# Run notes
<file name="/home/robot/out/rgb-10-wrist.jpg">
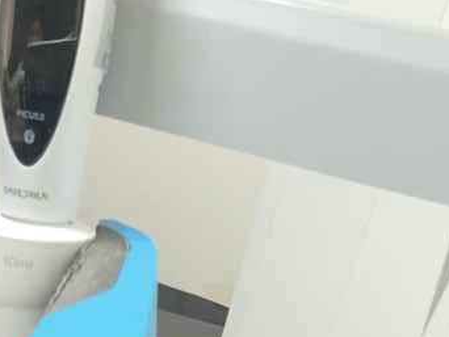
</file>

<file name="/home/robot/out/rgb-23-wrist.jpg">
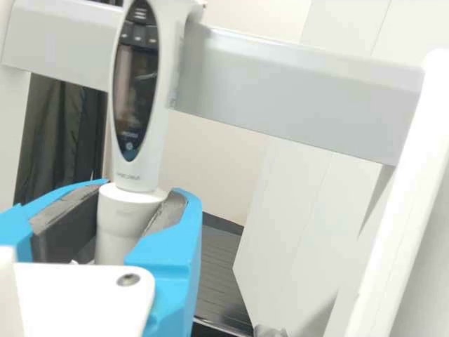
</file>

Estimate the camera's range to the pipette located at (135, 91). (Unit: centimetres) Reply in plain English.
Seen from the camera, the pipette located at (135, 91) lies at a depth of 11.0 cm.
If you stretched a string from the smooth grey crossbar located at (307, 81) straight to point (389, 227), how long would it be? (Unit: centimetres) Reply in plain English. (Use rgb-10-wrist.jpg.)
The distance of the smooth grey crossbar located at (307, 81) from point (389, 227) is about 14.5 cm.
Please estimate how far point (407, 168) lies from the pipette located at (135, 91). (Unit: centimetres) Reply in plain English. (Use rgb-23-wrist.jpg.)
A straight line from point (407, 168) to the pipette located at (135, 91) would be 13.2 cm long.
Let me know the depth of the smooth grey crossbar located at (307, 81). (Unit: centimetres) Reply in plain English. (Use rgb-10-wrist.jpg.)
The camera is separated from the smooth grey crossbar located at (307, 81) by 17.7 cm.
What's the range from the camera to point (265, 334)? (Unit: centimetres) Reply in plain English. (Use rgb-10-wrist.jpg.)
Along the camera's viewing axis, point (265, 334) is 41.6 cm out.
